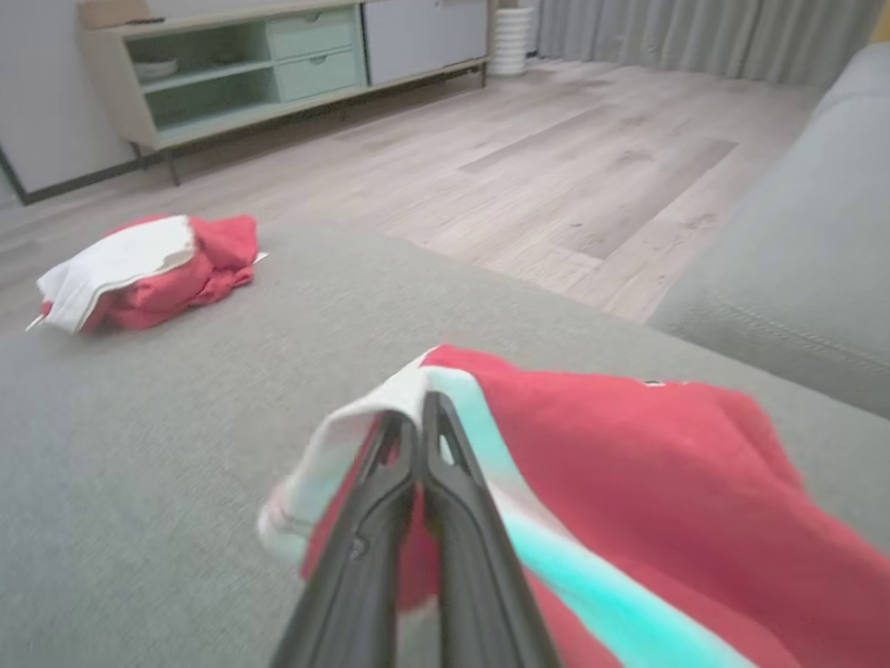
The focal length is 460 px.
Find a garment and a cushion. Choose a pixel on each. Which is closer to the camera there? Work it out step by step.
Garment: pixel (168, 272), depth ~ 36.7 cm
Cushion: pixel (65, 476), depth ~ 26.8 cm
Comparison: 26.8 < 36.7
Answer: cushion
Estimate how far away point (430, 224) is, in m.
1.356
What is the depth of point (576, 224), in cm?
130.7
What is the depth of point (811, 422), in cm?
26.4
